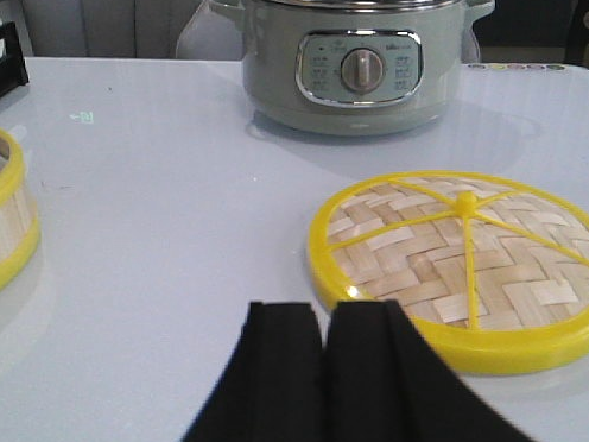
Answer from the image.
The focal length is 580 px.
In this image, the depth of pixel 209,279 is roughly 0.413 m.
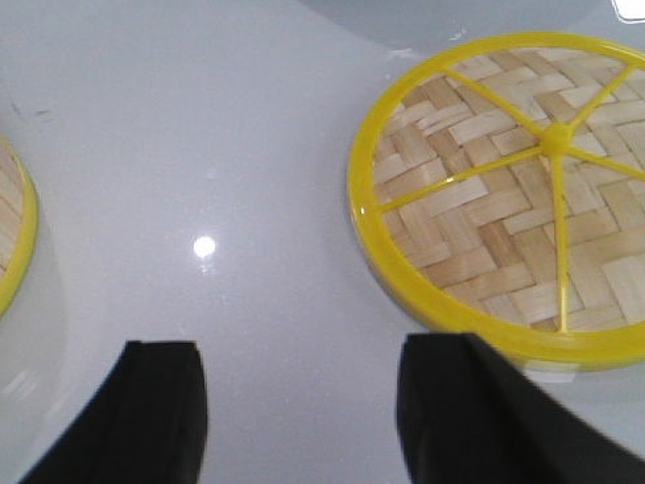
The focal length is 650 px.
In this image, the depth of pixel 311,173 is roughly 0.412 m.
